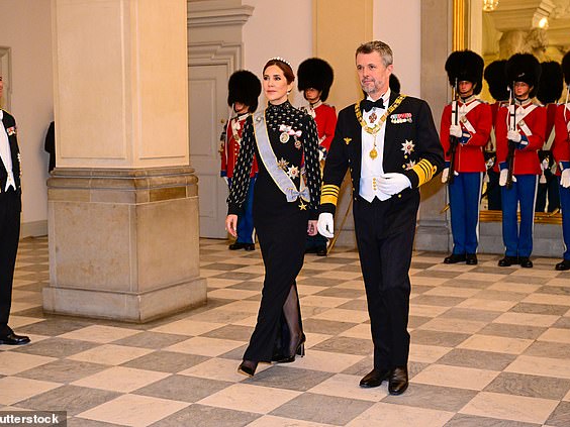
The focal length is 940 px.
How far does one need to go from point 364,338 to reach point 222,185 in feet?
18.5

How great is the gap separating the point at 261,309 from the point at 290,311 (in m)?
0.28

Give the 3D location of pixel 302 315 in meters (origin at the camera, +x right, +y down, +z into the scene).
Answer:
(0.12, 0.69, 6.33)

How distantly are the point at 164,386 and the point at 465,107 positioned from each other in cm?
517

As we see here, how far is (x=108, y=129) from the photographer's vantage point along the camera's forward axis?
20.1ft

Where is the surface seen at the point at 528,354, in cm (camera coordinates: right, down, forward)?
(135, 78, 519)

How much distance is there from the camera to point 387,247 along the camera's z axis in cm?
437

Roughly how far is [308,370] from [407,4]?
584 centimetres

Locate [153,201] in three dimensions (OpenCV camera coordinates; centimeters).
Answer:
(-86, -8, 614)

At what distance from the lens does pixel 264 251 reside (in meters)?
4.77

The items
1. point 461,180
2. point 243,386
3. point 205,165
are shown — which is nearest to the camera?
point 243,386

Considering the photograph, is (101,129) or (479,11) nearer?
(101,129)

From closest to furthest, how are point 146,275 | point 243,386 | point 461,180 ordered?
point 243,386, point 146,275, point 461,180

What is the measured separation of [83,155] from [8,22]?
5.47 metres

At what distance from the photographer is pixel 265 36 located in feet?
34.6

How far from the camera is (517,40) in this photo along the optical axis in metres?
9.55

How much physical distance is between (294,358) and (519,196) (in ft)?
14.4

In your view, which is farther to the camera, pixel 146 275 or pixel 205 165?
pixel 205 165

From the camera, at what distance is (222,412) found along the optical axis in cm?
414

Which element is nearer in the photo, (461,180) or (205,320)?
(205,320)

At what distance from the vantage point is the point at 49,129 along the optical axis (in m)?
11.4

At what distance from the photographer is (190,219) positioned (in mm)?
6509

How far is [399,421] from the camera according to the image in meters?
3.99
